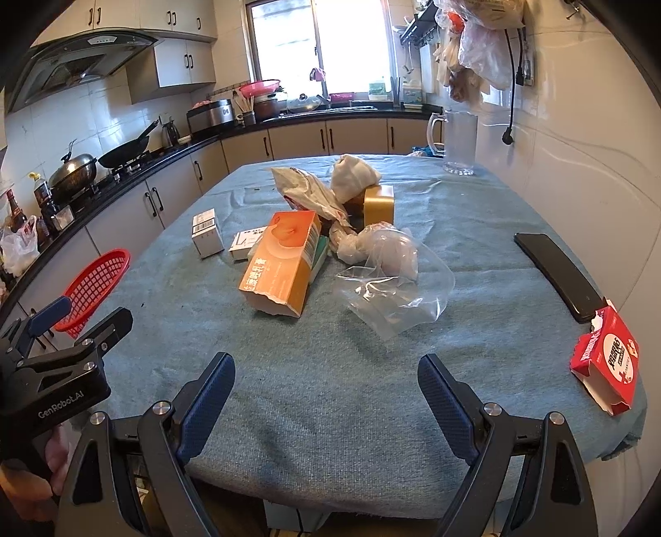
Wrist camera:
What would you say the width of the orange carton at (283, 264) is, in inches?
Something like 2.2 inches.

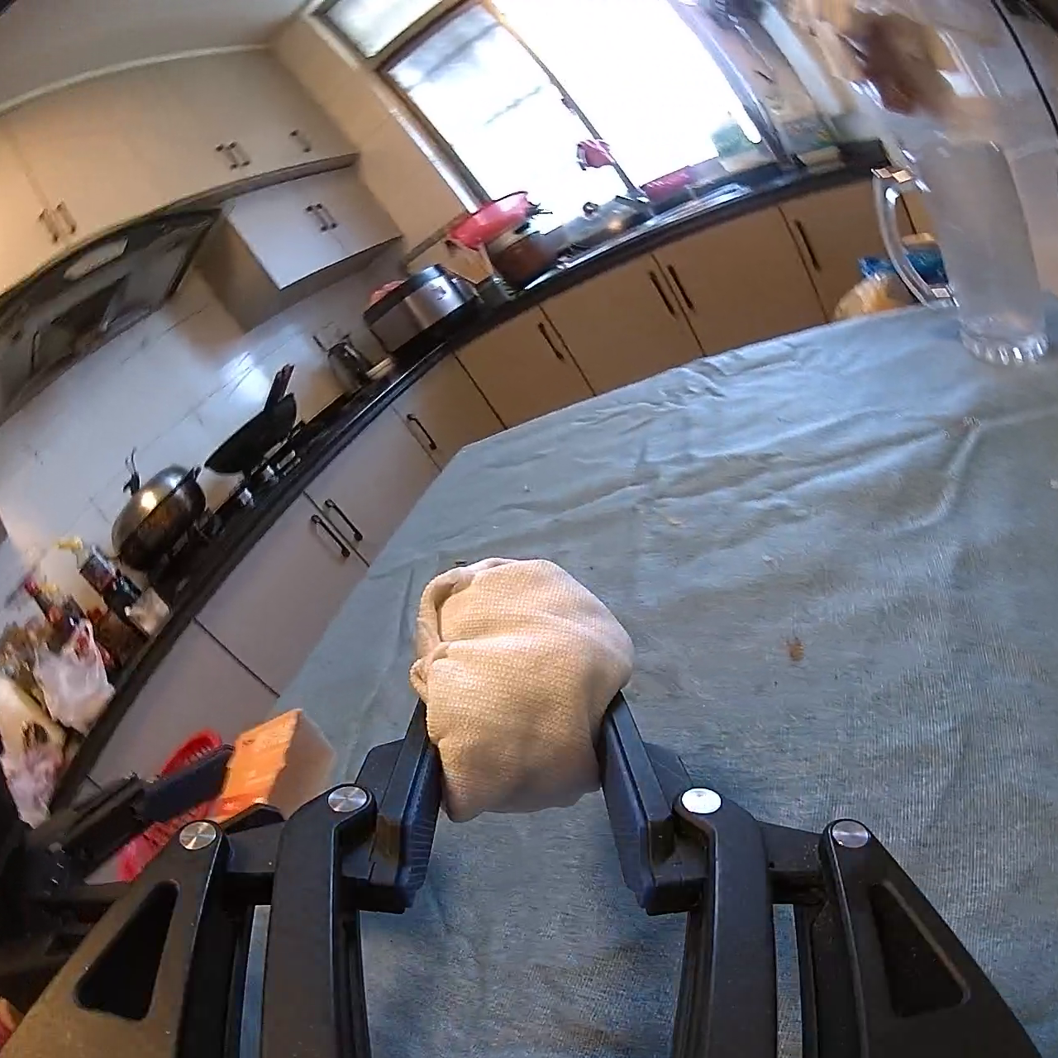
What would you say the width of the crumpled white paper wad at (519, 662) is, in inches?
Something like 1.9 inches.

